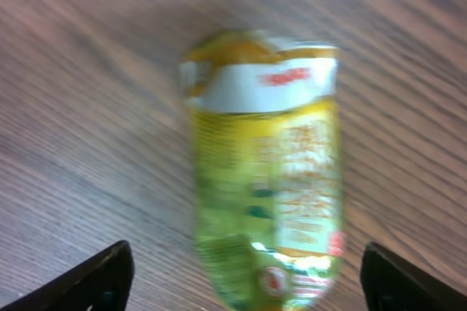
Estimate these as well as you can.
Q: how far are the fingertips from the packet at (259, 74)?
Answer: 3.0 inches
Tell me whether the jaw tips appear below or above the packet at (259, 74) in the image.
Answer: below
